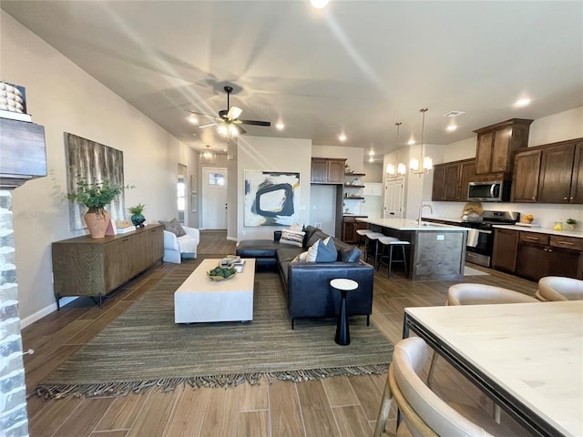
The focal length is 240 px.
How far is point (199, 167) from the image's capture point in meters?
8.88

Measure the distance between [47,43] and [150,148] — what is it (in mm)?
2528

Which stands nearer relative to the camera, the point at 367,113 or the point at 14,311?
the point at 14,311

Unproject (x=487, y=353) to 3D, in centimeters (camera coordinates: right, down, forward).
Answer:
(72, 50, 89)

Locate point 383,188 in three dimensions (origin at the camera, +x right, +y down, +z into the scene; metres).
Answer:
(3.27, -1.09, 8.67)

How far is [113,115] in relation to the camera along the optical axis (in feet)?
12.5

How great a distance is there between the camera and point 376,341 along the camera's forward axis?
7.70ft

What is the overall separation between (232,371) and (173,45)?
318 centimetres

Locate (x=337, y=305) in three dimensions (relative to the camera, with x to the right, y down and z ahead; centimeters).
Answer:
(49, 92, 256)

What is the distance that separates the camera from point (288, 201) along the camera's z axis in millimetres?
6289

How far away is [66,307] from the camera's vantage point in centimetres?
290

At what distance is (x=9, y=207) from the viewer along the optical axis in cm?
107

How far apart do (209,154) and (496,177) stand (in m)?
7.34

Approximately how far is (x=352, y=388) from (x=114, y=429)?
5.06ft

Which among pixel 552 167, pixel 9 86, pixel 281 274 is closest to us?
pixel 9 86

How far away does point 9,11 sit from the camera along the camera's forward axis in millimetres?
2156

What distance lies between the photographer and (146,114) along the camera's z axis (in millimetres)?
4715

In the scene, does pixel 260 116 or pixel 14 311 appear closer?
pixel 14 311

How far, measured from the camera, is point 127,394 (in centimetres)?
169

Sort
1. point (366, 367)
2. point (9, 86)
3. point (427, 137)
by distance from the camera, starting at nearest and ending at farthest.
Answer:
point (9, 86), point (366, 367), point (427, 137)

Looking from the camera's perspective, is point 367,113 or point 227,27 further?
point 367,113

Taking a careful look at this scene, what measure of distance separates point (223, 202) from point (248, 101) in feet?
18.8

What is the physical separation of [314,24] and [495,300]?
2.66 meters
